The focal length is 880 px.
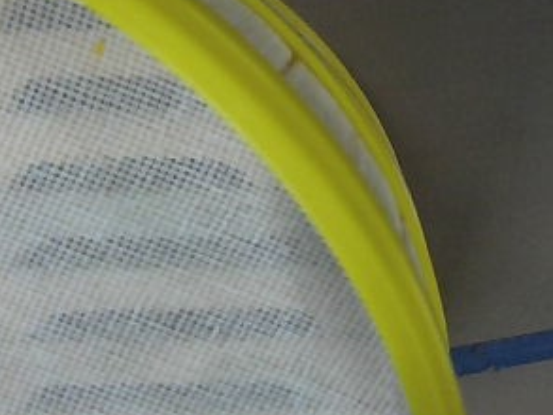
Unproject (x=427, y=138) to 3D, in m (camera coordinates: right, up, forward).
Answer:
(0.044, 0.020, 0.253)

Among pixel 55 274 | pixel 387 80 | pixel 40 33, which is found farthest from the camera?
pixel 387 80

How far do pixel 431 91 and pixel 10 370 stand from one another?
134 millimetres

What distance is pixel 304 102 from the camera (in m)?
0.127

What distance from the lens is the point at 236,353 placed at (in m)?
0.177

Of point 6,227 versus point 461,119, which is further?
point 461,119

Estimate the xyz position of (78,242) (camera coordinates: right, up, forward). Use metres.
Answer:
(-0.038, -0.007, 0.174)

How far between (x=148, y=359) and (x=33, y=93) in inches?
2.27

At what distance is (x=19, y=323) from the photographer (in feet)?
0.602

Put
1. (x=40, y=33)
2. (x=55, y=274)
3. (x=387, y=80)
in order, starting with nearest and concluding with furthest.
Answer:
(x=40, y=33), (x=55, y=274), (x=387, y=80)

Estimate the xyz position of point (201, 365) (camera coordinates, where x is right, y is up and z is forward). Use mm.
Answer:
(-15, -32, 180)

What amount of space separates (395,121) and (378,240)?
0.423 feet

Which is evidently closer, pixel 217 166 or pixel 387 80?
pixel 217 166

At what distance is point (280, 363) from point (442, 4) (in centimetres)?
12.0

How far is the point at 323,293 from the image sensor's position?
0.546 ft

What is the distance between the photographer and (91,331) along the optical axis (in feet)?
0.597

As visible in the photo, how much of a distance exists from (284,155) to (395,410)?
6.8cm

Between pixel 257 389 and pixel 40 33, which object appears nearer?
pixel 40 33

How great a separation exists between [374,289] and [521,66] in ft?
0.460

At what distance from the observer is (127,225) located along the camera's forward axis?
0.170 m

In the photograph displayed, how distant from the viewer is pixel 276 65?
0.128 metres

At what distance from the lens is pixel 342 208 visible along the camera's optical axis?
0.409ft

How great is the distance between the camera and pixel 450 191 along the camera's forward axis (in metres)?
0.257
